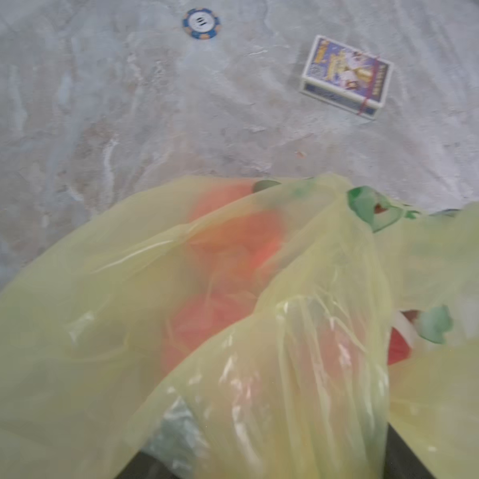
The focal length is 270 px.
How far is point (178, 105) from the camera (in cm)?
26.1
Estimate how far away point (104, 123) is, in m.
0.247
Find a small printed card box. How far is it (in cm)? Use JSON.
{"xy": [347, 77], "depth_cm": 28.6}
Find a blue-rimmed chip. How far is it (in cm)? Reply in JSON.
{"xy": [201, 24], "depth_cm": 28.9}
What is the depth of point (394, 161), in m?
0.277
